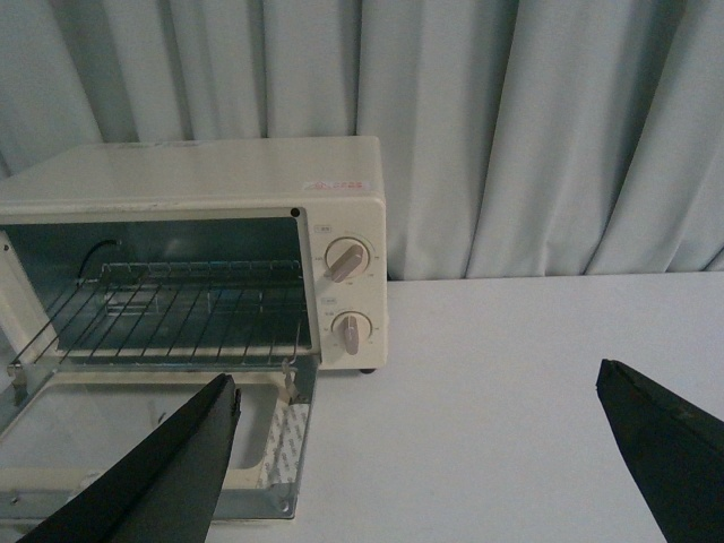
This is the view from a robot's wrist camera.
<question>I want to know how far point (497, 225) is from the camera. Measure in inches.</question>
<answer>22.8 inches.</answer>
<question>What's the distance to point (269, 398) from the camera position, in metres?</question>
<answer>0.444 metres.</answer>
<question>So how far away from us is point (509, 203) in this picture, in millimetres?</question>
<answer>558 millimetres.</answer>
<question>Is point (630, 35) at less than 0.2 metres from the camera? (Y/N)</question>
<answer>N.</answer>
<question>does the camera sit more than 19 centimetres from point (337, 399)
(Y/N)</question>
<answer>Y.</answer>
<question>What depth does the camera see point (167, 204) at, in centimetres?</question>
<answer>35.2 centimetres.</answer>
